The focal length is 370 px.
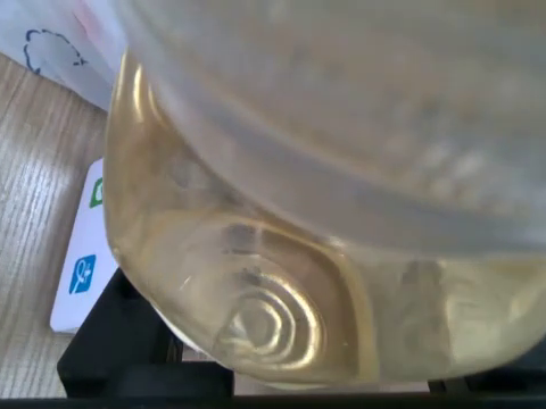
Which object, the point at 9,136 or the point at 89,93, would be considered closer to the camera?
the point at 9,136

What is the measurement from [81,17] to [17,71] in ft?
0.143

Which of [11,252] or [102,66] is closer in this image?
[11,252]

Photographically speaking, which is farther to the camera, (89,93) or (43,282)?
(89,93)

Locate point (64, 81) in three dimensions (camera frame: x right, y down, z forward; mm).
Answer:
(-116, -68, 201)

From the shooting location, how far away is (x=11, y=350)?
0.488 feet

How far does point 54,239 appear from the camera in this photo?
6.85 inches

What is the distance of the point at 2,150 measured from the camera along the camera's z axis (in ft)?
0.549

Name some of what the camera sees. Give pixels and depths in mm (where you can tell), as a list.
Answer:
- bottle (349, 227)
- scanner (84, 273): 157 mm

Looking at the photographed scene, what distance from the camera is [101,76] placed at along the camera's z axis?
19.9cm

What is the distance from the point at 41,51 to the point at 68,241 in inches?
3.97

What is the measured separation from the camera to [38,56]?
7.45 inches

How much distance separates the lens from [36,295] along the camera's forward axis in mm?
162

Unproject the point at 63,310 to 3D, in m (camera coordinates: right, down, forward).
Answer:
(-0.089, 0.045, 0.154)

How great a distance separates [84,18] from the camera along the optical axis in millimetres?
176

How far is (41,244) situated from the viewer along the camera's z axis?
0.556ft

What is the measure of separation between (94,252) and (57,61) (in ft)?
0.360
